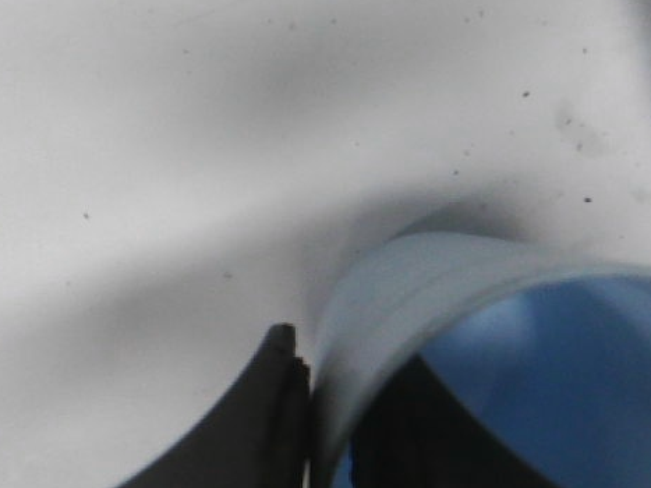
Query: depth of the surface at (276,477)
Answer in cm. Number only.
Result: 7.5
Query: i need the depth for the surface at (325,154)
Answer in cm. Number only.
Result: 16.2
Query: distance from camera to the surface at (116,431), in cm? Number only.
Result: 17.3
Query: Where along the depth axis is the surface at (535,95), counting from the camera, in cm? Number only.
Result: 16.2
Query: Looking at this photo, what's the depth of the surface at (576,349), in cm? Number only.
Result: 16.9
